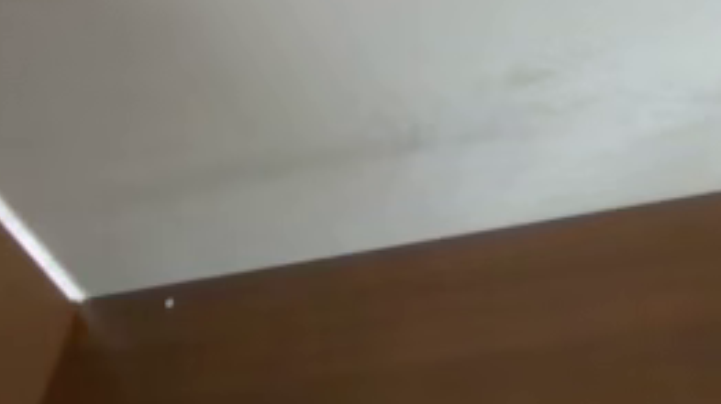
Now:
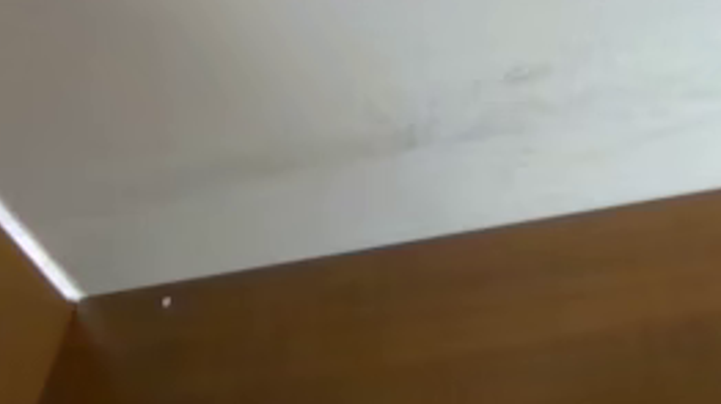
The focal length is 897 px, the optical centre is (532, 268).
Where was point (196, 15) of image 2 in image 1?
[202, 16]
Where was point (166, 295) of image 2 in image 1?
[170, 296]
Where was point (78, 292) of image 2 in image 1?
[81, 293]
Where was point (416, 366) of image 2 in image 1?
[420, 368]
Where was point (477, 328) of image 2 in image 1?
[480, 330]
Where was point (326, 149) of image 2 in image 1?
[330, 151]
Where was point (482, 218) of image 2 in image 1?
[486, 220]
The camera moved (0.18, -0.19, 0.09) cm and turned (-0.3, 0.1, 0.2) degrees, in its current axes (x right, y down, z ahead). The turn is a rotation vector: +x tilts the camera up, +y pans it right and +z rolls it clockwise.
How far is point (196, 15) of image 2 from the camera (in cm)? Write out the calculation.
Same point in image 1: (202, 16)
Lens distortion: small
Corrected for the turn = (202, 16) rotated by (0.3, -0.1, -0.2) degrees = (199, 12)
Shift in x = 199 - 196 = 3 px, too small to triangulate
Depth by eye ≈ 71.0 cm
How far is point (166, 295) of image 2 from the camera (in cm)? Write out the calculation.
Same point in image 1: (170, 296)
Lens distortion: small
Corrected for the turn = (170, 296) rotated by (0.3, -0.1, -0.2) degrees = (168, 293)
Shift in x = 168 - 166 = 2 px, too small to triangulate
Depth by eye ≈ 91.9 cm
